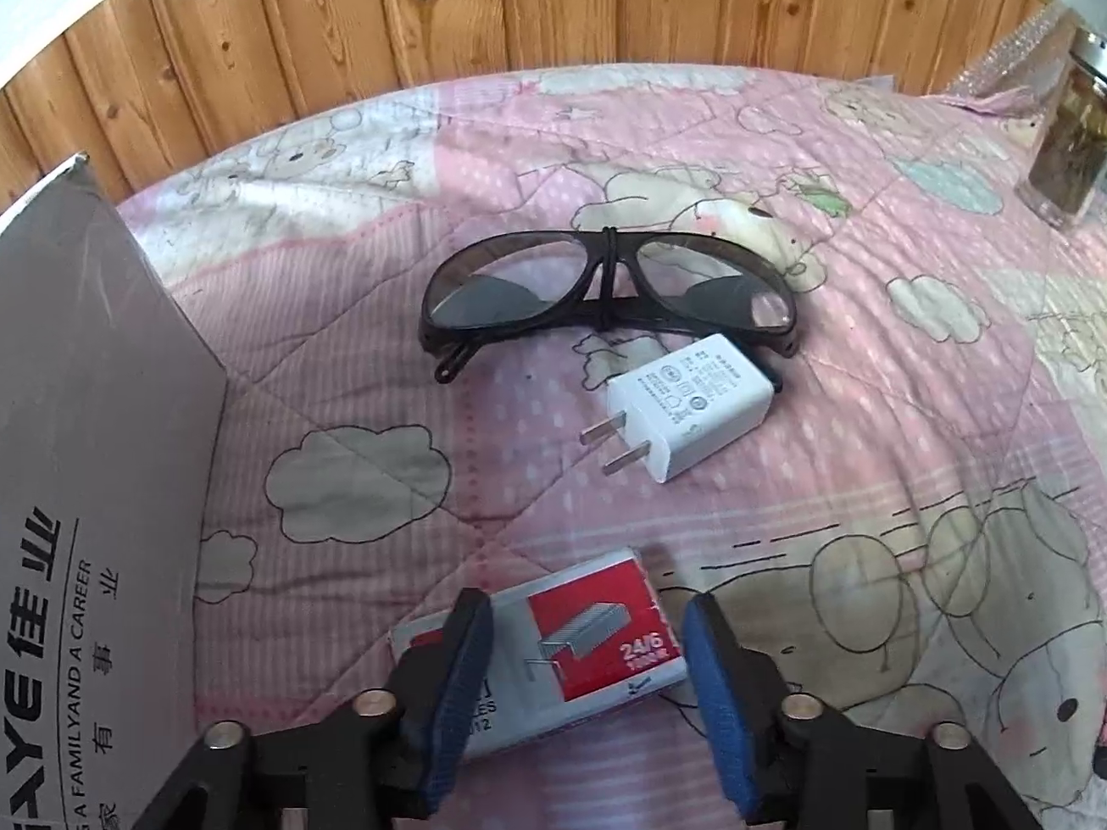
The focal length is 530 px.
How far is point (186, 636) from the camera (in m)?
0.123
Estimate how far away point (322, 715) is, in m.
0.121
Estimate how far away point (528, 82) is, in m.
0.312
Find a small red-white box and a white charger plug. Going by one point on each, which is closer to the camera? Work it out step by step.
Small red-white box: at (584, 641), depth ≈ 11.9 cm
White charger plug: at (687, 403), depth ≈ 14.6 cm
Compare the depths: 11.9 < 14.6
Closer: small red-white box
